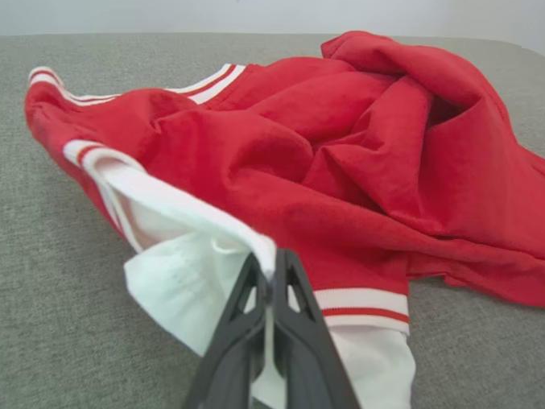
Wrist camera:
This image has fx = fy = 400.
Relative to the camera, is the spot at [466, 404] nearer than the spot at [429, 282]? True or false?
True.
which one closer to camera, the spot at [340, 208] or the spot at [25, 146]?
That would be the spot at [340, 208].
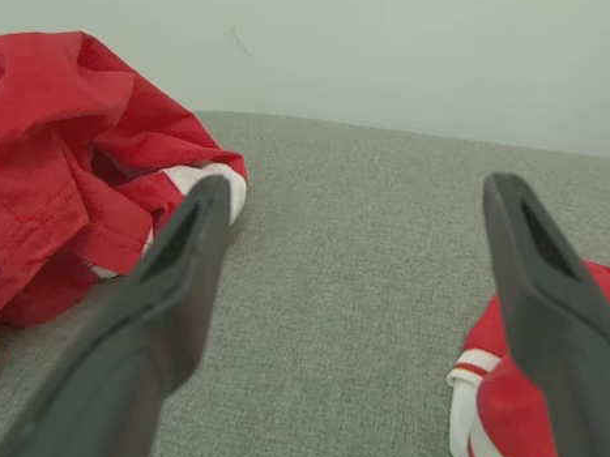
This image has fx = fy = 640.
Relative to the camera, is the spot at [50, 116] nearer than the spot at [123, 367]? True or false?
False.
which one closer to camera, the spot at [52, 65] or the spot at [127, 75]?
That would be the spot at [52, 65].
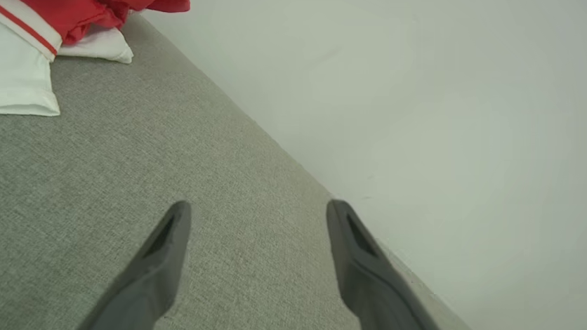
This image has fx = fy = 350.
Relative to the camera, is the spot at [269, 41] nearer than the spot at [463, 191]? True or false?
True.
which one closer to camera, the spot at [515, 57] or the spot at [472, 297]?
That would be the spot at [515, 57].
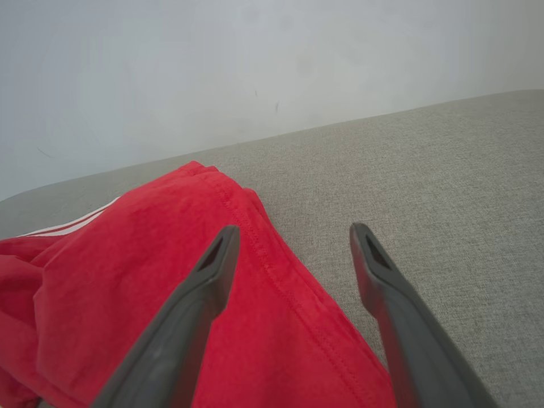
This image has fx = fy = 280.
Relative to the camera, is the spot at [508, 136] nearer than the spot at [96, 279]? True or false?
False.
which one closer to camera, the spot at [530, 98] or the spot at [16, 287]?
That would be the spot at [16, 287].
